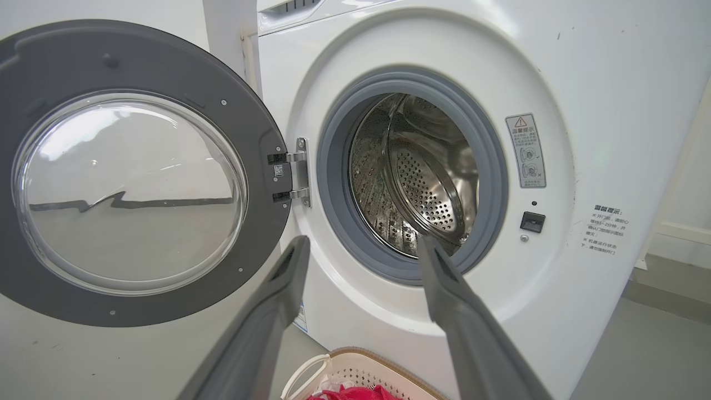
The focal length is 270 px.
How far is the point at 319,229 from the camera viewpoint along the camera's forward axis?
1.842 feet

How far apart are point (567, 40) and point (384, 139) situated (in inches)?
19.90

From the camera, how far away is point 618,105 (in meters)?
0.223

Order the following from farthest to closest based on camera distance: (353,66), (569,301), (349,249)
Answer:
1. (349,249)
2. (353,66)
3. (569,301)

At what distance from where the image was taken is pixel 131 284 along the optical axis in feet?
1.312

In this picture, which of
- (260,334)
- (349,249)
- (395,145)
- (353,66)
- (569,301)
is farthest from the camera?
(395,145)

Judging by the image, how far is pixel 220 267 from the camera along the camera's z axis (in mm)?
481

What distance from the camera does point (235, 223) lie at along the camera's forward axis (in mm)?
475

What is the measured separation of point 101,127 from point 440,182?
69.1 centimetres

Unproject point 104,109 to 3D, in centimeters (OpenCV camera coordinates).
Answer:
(-32.1, -11.6, 33.7)

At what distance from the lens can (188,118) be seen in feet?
1.289

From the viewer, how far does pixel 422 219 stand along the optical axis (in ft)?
2.539

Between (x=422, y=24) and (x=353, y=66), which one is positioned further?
(x=353, y=66)

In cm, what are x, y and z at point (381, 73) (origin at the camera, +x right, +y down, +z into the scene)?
(3.9, -17.7, 37.9)

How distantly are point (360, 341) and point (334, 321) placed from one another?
72 millimetres

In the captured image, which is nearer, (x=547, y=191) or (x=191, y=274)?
(x=547, y=191)

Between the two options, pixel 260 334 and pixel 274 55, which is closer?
pixel 260 334

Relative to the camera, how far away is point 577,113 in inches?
9.57

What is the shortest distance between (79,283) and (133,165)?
0.180 meters

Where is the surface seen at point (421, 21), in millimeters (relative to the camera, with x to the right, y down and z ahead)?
(80, -211, 316)

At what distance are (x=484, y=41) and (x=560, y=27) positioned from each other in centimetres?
7.0

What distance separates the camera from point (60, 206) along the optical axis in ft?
1.062

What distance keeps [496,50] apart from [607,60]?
0.097 meters
